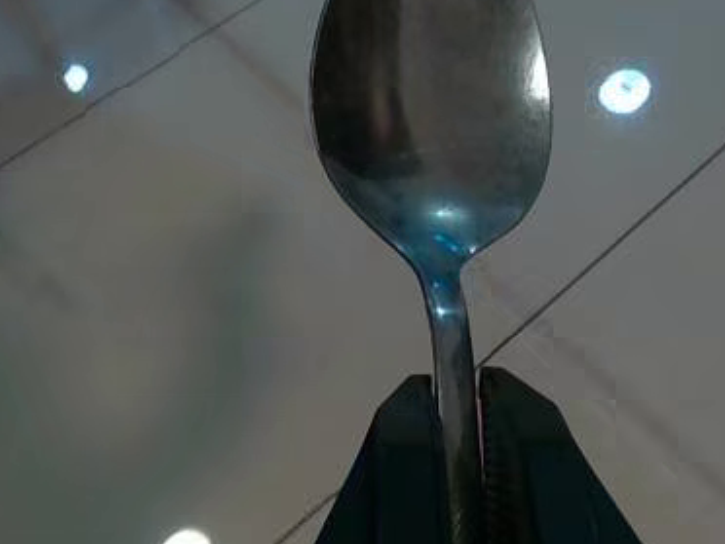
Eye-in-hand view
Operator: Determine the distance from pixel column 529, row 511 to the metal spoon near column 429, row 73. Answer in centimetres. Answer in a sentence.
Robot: The segment joining pixel column 529, row 511 and the metal spoon near column 429, row 73 has a length of 7.0 cm.
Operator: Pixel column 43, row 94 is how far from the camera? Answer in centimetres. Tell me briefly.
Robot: Pixel column 43, row 94 is at a depth of 97.0 cm.
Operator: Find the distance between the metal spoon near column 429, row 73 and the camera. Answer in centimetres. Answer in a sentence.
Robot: Relative to the camera, the metal spoon near column 429, row 73 sits at a depth of 12.1 cm.
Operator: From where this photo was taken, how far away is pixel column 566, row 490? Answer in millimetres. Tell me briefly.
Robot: Pixel column 566, row 490 sits 78 mm from the camera.
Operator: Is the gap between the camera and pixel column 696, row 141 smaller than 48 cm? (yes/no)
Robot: no
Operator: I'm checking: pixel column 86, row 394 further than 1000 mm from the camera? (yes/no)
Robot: no
